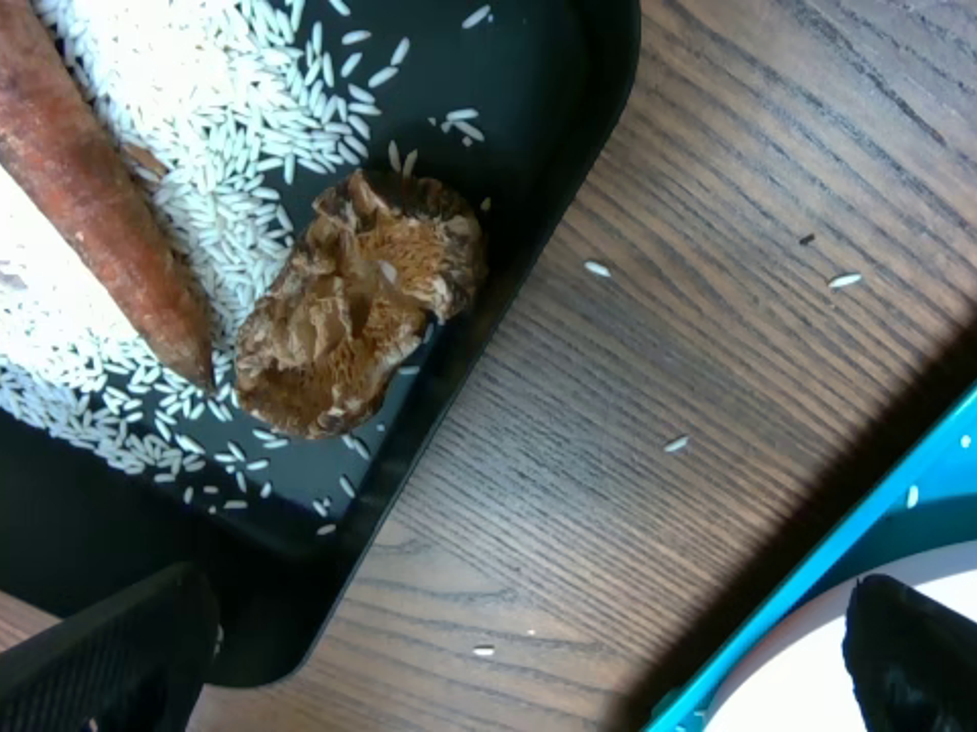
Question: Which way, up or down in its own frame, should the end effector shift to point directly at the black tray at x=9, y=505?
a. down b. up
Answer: a

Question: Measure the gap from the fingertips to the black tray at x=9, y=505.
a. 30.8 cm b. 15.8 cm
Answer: b

